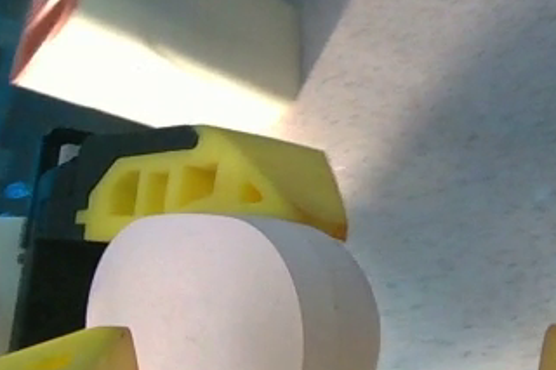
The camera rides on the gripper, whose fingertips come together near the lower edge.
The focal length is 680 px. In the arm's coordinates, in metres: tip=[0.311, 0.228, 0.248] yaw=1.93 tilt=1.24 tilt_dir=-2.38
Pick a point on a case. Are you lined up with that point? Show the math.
Case: pixel (230, 336)
Going straight down, the gripper lands: right of the image
Error right in the image ≈ -0.019 m
Error up in the image ≈ 0.006 m
Image right, in the arm's axes = (cos(yaw), sin(yaw)) = (cos(1.93), sin(1.93)) = (-0.352, 0.936)
Image up, in the arm's axes = (-sin(yaw), cos(yaw)) = (-0.936, -0.352)
Move = error right × image right + error up × image up = -0.019 × (-0.352, 0.936) + 0.006 × (-0.936, -0.352) = (0.001, -0.020) m
New position = tip + move = (0.311, 0.228) + (0.001, -0.020) = (0.312, 0.208) m
Length of the move = √(0.001² + (-0.020)²) = 0.02002 m
Lined up (within 0.02 m)? 0.02002 ≥ 0.02, so no
